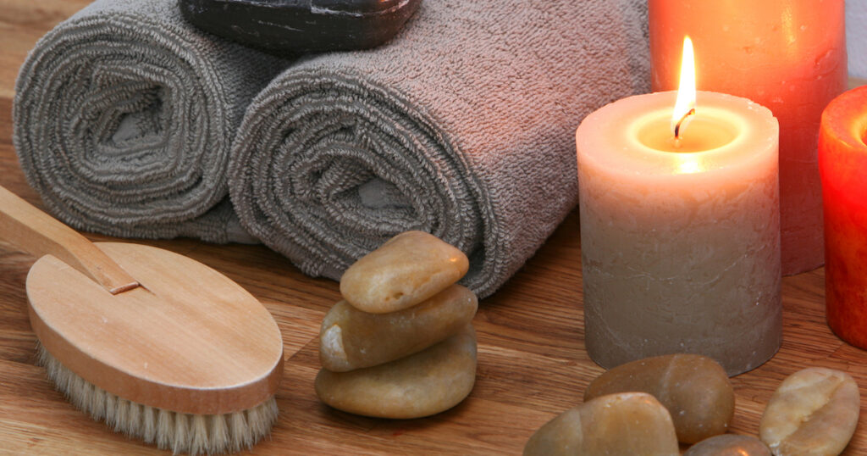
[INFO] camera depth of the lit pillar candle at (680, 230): 58 cm
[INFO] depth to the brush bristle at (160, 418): 58 cm
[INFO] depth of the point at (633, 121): 62 cm
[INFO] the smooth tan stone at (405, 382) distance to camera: 59 cm
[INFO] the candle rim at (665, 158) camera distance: 58 cm
